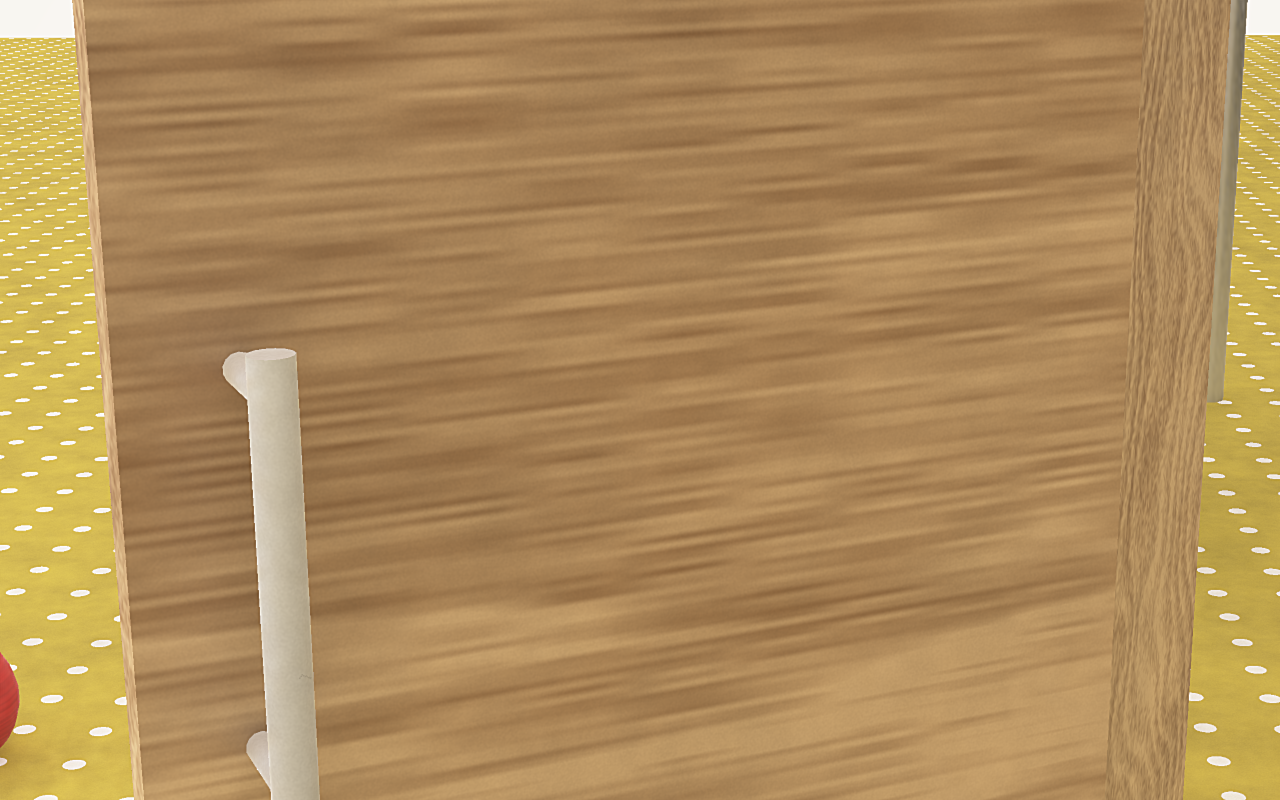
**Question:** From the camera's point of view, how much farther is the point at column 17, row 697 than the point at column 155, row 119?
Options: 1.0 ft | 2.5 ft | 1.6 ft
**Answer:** 2.5 ft

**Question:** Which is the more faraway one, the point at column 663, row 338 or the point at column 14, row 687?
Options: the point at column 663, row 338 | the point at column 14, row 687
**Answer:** the point at column 14, row 687

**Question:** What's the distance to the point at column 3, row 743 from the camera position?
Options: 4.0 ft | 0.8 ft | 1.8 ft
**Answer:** 4.0 ft

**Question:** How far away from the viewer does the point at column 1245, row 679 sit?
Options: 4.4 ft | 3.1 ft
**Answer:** 4.4 ft

